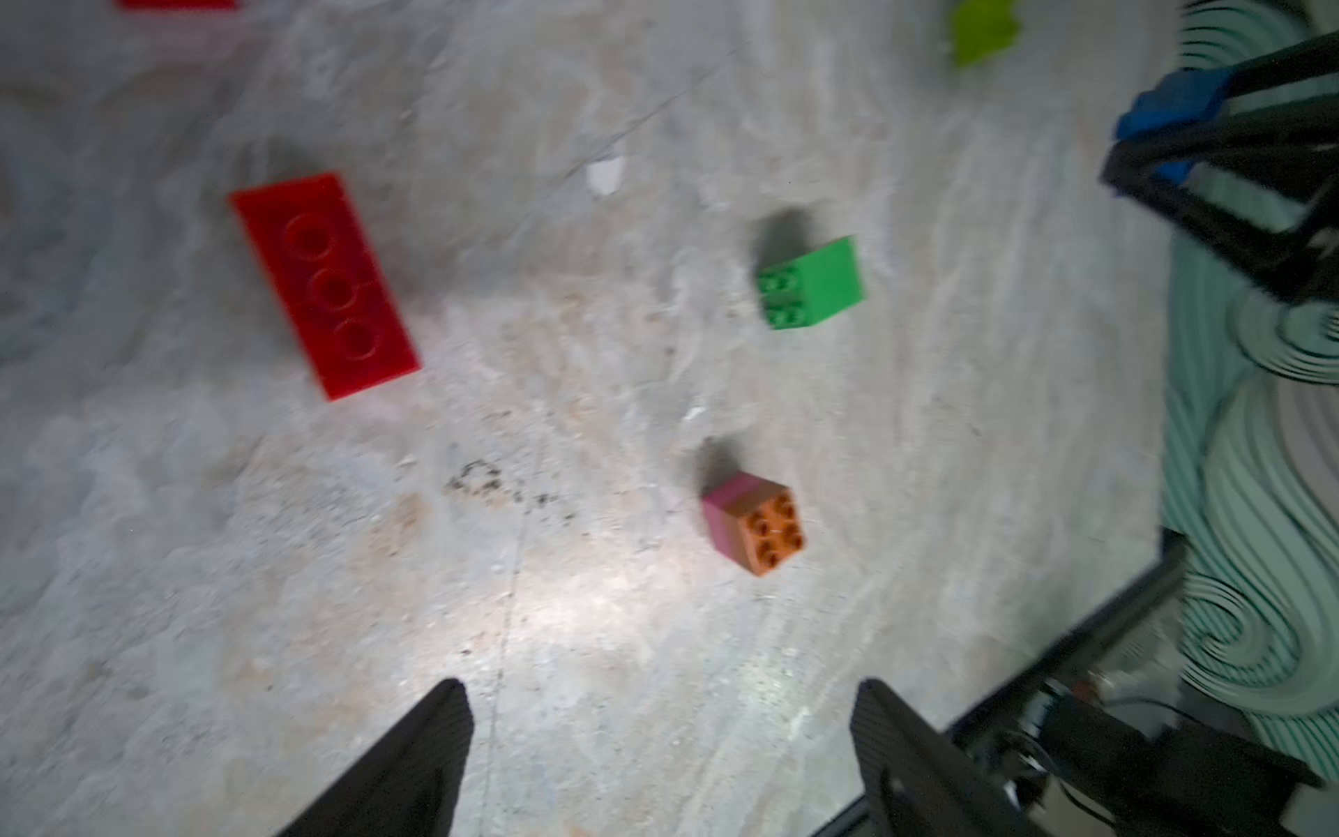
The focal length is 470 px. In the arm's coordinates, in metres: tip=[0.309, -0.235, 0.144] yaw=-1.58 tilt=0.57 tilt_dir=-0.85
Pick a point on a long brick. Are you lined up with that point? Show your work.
Long brick: at (326, 284)
Where the gripper would land: (536, 516)
Offset right in the picture ≈ -0.071 m
Offset up in the picture ≈ 0.089 m
Picture right, in the arm's axes = (cos(yaw), sin(yaw)) = (cos(-1.58), sin(-1.58)) = (-0.009, -1.000)
Picture up, in the arm's axes = (-sin(yaw), cos(yaw)) = (1.000, -0.009)
Move = offset right · picture right + offset up · picture up = -0.071 · (-0.009, -1.000) + 0.089 · (1.000, -0.009) = (0.090, 0.070) m
New position = tip + move = (0.309, -0.235) + (0.090, 0.070) = (0.399, -0.165) m
Distance to move = √(0.090² + 0.070²) = 0.114 m
Lined up (within 0.02 m)? 0.114 ≥ 0.02, so no
